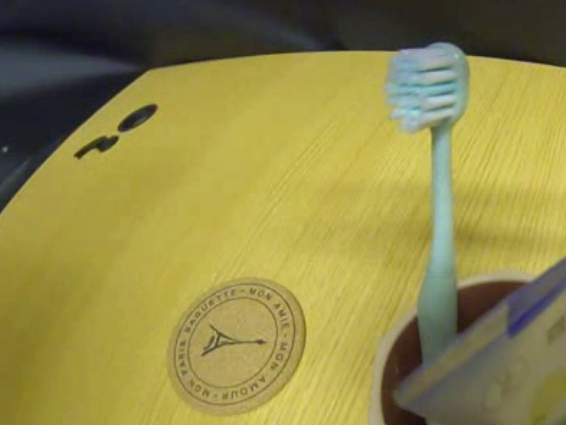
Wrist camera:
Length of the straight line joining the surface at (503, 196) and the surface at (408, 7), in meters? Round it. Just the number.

0.26

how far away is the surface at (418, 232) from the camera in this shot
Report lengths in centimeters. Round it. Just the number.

27

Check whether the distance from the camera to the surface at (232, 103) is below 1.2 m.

yes

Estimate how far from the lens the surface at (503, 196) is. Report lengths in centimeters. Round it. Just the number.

27

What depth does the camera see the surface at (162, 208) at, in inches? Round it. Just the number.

16

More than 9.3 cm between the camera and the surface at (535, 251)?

yes

